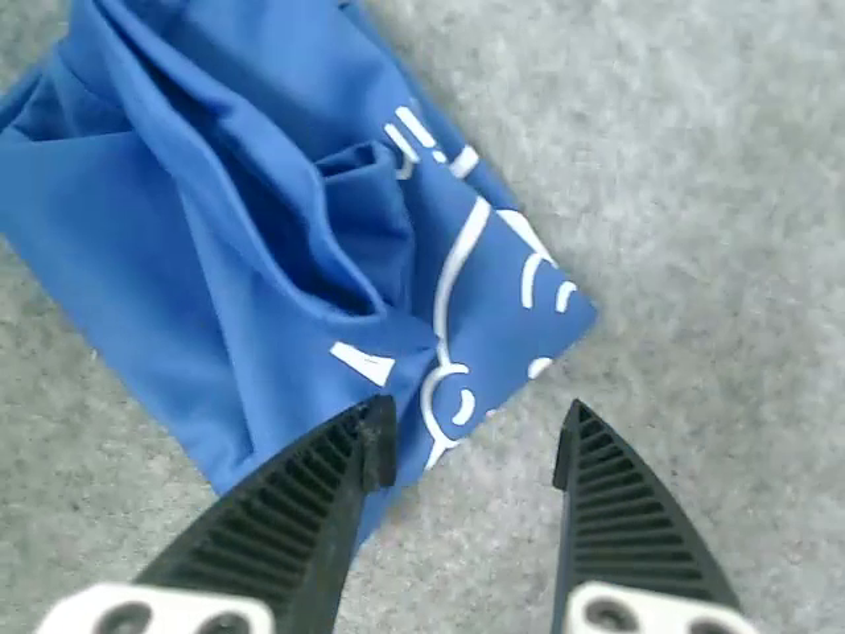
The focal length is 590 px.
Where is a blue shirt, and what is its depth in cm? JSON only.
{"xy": [252, 225], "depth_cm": 15.6}
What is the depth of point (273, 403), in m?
0.182
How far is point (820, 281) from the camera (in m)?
0.210
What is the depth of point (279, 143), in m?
0.153
